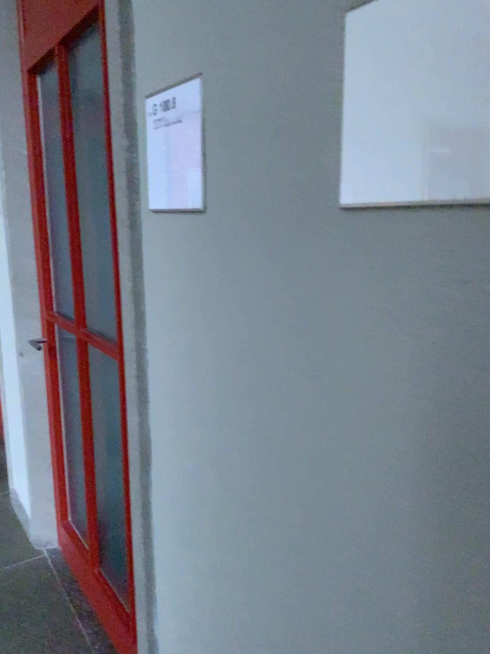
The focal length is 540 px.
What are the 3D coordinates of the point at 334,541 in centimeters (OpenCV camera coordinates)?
(12, 29, 72)

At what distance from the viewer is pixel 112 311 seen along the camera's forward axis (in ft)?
6.27

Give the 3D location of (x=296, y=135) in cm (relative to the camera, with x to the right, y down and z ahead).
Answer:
(7, -24, 70)

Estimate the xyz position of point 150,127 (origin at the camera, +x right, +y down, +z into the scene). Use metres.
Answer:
(-0.18, -0.38, 1.06)

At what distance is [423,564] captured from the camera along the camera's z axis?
0.59 metres

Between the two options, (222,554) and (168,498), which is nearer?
(222,554)

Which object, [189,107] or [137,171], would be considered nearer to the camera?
[189,107]

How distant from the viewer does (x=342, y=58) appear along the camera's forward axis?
2.01 feet

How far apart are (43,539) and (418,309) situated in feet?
8.15

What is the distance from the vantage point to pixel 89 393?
1939 millimetres

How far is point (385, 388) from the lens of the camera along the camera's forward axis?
0.62 m

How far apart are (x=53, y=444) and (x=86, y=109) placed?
1470mm

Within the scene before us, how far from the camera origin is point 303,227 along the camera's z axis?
707 millimetres

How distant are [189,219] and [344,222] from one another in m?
0.39

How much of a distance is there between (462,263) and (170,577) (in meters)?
0.98

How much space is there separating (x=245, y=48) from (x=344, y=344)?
0.44 m

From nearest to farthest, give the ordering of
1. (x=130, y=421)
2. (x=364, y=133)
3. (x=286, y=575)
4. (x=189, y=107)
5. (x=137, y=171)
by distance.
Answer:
(x=364, y=133) < (x=286, y=575) < (x=189, y=107) < (x=137, y=171) < (x=130, y=421)

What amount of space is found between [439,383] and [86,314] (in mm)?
1665

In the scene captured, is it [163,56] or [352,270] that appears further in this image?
[163,56]

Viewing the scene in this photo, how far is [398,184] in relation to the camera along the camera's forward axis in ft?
1.85

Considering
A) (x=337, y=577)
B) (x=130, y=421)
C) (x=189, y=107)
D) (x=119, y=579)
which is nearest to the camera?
(x=337, y=577)

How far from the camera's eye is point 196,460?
1040 mm

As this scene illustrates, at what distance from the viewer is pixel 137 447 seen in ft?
4.02
